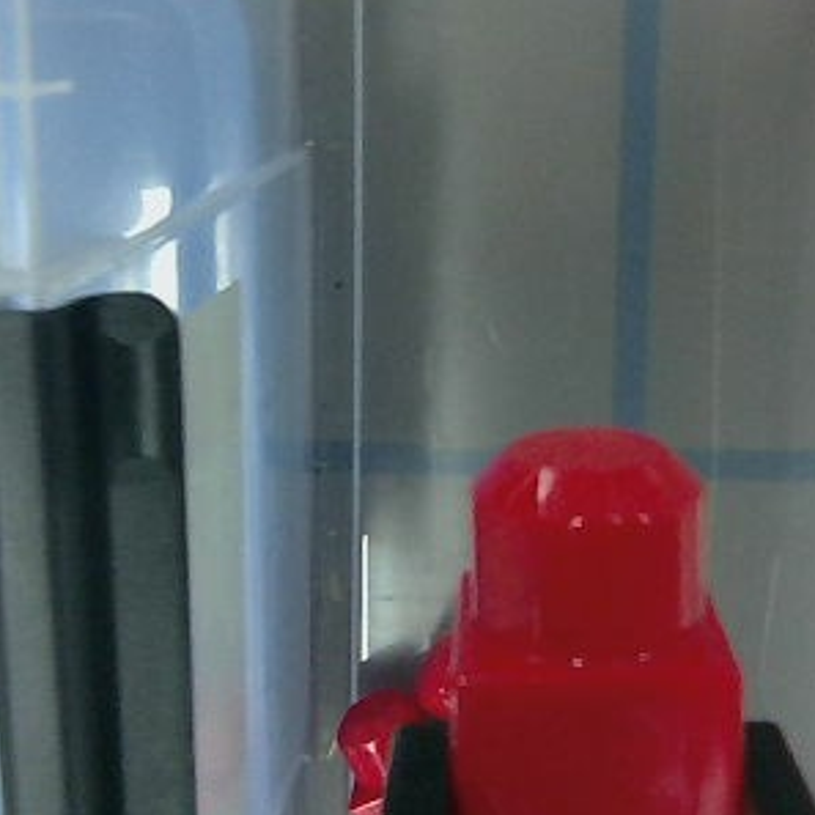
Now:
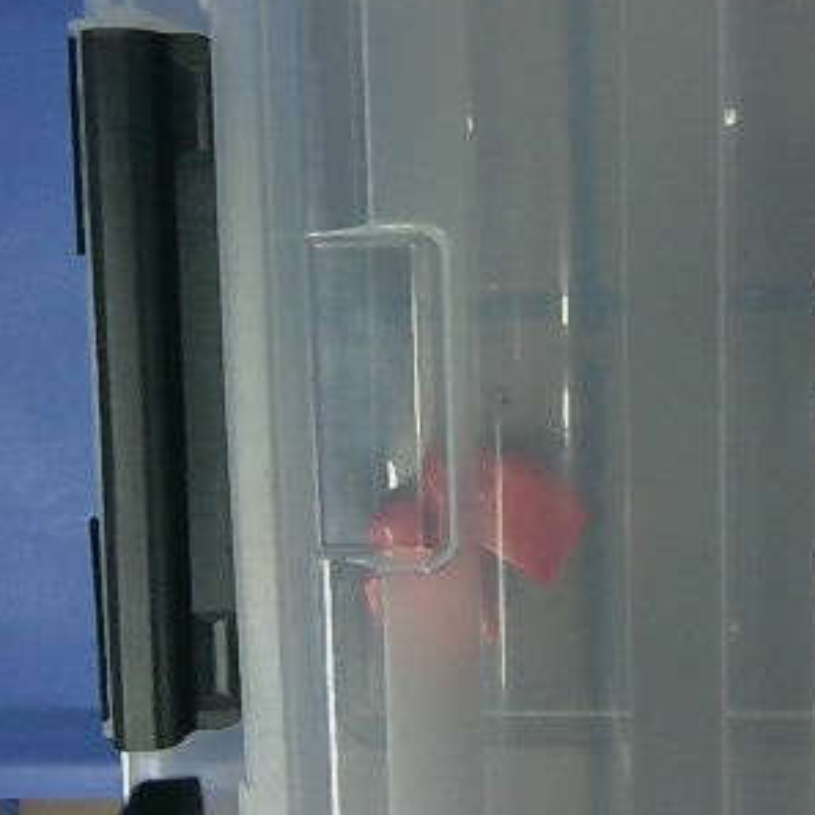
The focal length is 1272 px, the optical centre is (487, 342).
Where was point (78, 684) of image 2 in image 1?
out of view
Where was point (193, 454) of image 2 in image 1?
out of view
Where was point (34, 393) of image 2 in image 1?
out of view
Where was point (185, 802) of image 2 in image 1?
on the gripper
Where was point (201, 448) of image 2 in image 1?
out of view
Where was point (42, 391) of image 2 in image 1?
out of view
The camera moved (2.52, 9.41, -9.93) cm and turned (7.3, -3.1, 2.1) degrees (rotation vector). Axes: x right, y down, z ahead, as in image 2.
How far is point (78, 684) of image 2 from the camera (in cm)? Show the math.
Match in image 1: out of view, so can't triangulate
Estimated depth ≈ 49.4 cm
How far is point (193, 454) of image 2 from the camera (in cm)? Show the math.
Match in image 1: out of view, so can't triangulate
Estimated depth ≈ 31.4 cm
